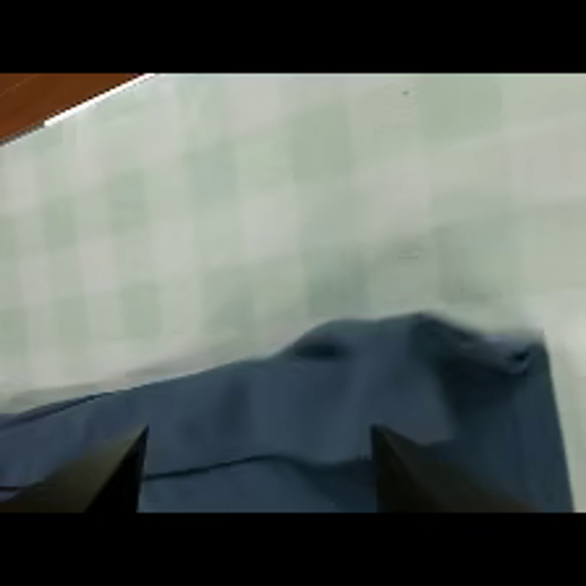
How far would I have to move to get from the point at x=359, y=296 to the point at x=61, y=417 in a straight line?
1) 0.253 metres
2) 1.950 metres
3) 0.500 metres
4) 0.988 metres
1
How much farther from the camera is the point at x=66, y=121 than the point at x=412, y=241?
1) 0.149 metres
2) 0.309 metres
1
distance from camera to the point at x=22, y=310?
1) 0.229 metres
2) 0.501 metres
2
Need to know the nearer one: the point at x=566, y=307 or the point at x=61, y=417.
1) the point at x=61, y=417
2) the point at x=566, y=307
2
